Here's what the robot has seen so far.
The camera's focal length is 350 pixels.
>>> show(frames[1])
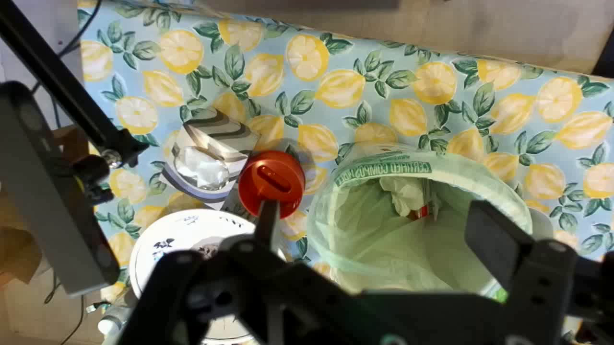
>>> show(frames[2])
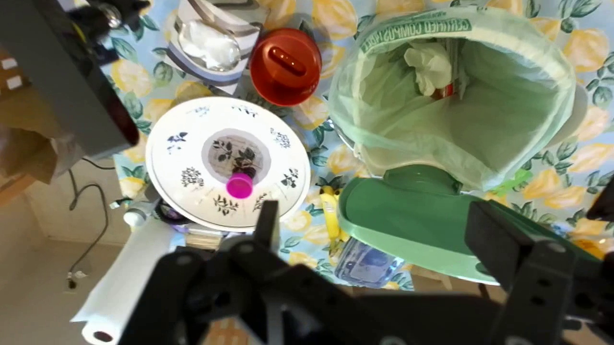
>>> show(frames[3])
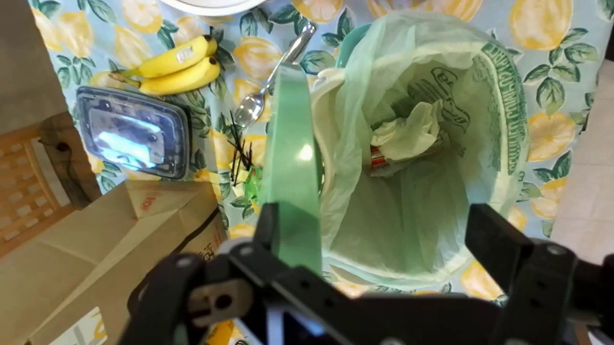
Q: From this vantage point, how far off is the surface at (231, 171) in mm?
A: ~658 millimetres.
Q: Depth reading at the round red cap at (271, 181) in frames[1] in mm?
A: ~696 millimetres.
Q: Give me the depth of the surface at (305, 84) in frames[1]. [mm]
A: ~634 millimetres.
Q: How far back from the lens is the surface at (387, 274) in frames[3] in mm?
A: ~413 millimetres.
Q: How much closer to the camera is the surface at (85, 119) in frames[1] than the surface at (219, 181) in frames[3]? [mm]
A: 336 millimetres.
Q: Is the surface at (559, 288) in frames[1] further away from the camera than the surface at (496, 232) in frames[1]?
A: No.
